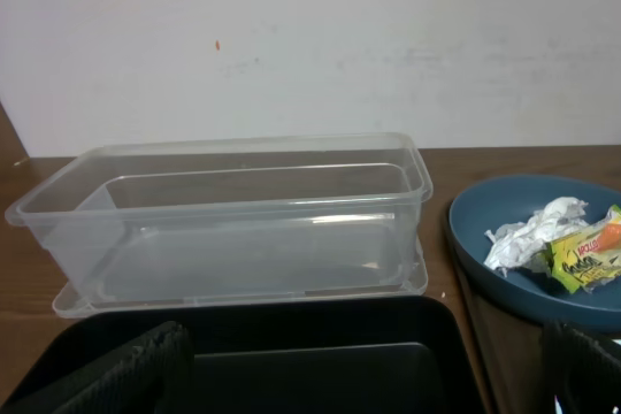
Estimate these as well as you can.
Query: How far apart sideways are the gripper tips and the white tissue seen at x=520, y=239, and in what direction, in cm?
Result: 14.3 cm to the right
Query: From the wrist camera view, is the dark blue plate seen at x=597, y=312 on the gripper's left side? (yes/no)
Result: no
